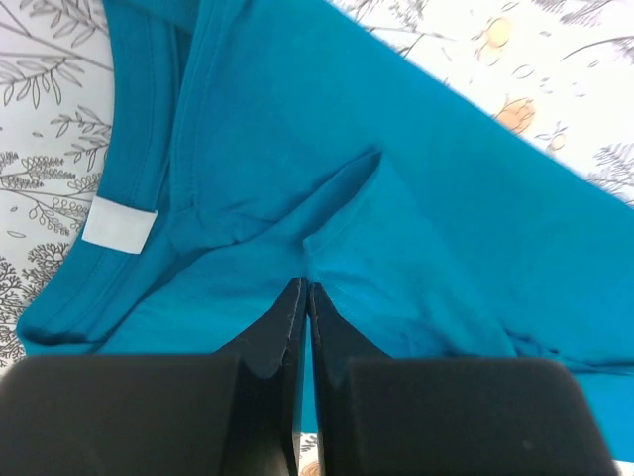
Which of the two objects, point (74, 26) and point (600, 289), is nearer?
point (74, 26)

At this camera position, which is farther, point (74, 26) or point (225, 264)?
point (225, 264)

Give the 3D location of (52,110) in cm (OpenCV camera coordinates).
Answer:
(-9.4, -4.8, 14.1)

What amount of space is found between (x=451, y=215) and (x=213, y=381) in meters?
0.18

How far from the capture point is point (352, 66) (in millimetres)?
149

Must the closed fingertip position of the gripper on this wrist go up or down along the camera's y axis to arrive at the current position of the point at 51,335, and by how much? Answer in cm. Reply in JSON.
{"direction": "down", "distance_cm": 2.7}

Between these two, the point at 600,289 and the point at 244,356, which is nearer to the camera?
the point at 244,356

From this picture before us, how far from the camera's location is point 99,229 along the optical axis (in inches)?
6.33

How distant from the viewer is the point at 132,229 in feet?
0.53

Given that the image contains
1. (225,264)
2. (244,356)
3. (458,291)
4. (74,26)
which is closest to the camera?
(244,356)

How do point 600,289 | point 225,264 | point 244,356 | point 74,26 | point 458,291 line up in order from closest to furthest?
point 244,356 → point 74,26 → point 225,264 → point 458,291 → point 600,289

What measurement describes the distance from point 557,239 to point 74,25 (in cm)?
24.2

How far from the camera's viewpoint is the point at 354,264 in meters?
0.19

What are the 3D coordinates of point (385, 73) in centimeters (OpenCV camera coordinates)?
(3.0, -6.6, 15.3)

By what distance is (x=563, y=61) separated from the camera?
16.4cm

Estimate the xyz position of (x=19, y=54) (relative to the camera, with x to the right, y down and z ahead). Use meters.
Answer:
(-0.098, -0.064, 0.130)

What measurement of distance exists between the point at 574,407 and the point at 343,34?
0.14 metres

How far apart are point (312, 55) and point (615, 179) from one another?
0.17 meters

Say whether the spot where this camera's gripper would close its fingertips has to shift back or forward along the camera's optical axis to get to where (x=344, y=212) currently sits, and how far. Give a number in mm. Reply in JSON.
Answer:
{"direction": "forward", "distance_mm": 23}

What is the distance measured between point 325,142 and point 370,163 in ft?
0.07

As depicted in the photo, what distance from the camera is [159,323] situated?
0.19 metres

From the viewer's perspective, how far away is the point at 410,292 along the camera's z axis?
7.91 inches

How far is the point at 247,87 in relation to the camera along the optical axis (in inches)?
5.68

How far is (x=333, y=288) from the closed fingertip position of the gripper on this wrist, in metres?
0.04

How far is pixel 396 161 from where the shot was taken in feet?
0.57

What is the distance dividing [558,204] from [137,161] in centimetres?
20.3

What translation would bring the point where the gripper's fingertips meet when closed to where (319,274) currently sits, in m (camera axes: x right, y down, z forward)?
(0.006, -0.003, 0.035)
